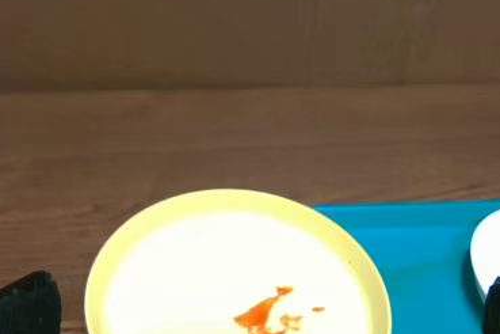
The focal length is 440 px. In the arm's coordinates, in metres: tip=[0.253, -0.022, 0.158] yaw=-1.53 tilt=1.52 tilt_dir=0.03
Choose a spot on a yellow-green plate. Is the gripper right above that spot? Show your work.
Yellow-green plate: pixel (239, 292)
Spot straight below the gripper: below the picture
Offset right in the picture ≈ -0.012 m
Offset up in the picture ≈ 0.139 m
Picture right, in the arm's axes = (cos(yaw), sin(yaw)) = (cos(-1.53), sin(-1.53)) = (0.041, -0.999)
Picture up, in the arm's axes = (-sin(yaw), cos(yaw)) = (0.999, 0.041)
Move = offset right * picture right + offset up * picture up = -0.012 * (0.041, -0.999) + 0.139 * (0.999, 0.041) = (0.138, 0.018) m
Target = tip + move = (0.253, -0.022) + (0.138, 0.018) = (0.391, -0.004) m
Length of the move = sqrt(0.138^2 + 0.018^2) = 0.139 m
Lined up (within 0.02 m)? 0.139 >= 0.02, so no
